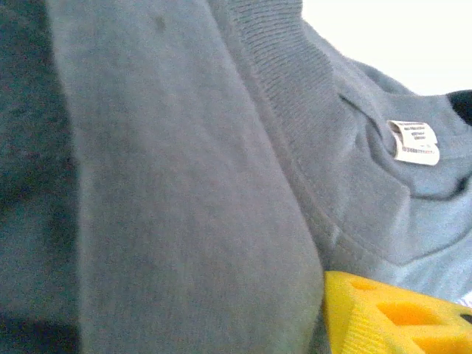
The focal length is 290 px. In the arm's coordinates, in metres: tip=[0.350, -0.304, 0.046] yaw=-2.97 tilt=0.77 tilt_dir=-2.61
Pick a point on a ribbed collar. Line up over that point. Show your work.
Ribbed collar: at (295, 96)
Going straight down, the gripper lands at: (234, 287)
Gap right in the picture ≈ 0.031 m
Gap up in the picture ≈ 0.061 m
Picture right, in the arm's axes = (cos(yaw), sin(yaw)) = (cos(-2.97), sin(-2.97)) = (-0.985, -0.171)
Picture up, in the arm's axes = (-sin(yaw), cos(yaw)) = (0.171, -0.985)
Move = gap right · picture right + gap up · picture up = 0.031 · (-0.985, -0.171) + 0.061 · (0.171, -0.985) = (-0.020, -0.065) m
Goal = tip + move = (0.350, -0.304) + (-0.020, -0.065) = (0.330, -0.369) m
Length of the move = √((-0.020)² + (-0.065)²) = 0.068 m
Lined up to begin with (within 0.02 m)? 0.068 ≥ 0.02, so no
